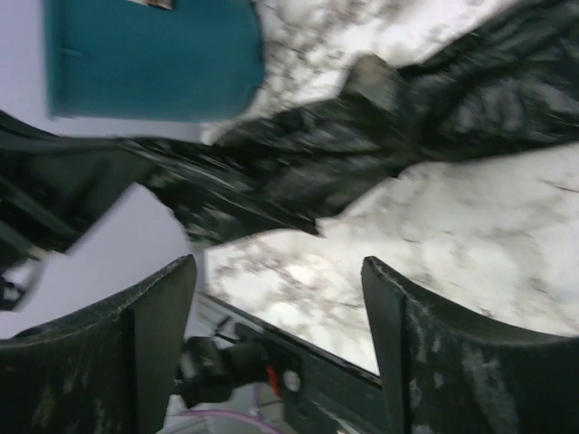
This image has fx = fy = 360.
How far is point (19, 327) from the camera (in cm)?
62.0
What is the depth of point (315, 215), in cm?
21.9
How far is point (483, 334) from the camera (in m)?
0.07
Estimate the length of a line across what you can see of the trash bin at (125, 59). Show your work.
True span ≈ 27.2 cm
Edge pixels: (46, 61), (261, 61)
Apparent span = 261 - 46 = 215 px
